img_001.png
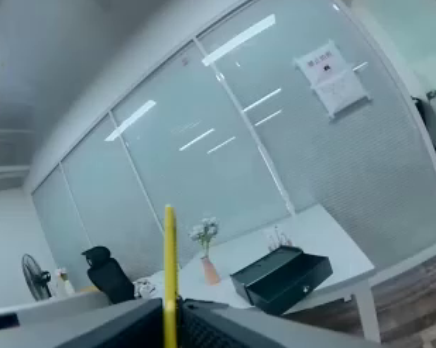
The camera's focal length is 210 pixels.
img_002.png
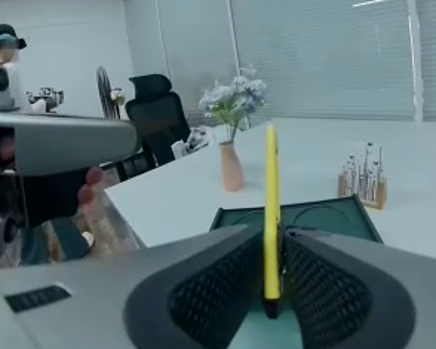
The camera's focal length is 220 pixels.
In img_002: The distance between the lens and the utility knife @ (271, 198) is 0.12 m.
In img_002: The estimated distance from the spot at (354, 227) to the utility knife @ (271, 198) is 0.25 m.
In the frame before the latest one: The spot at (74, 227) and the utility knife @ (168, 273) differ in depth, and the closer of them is the utility knife @ (168, 273).
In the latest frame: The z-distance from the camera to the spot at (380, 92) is 0.80 m.
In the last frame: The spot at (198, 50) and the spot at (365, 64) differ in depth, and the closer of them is the spot at (365, 64).
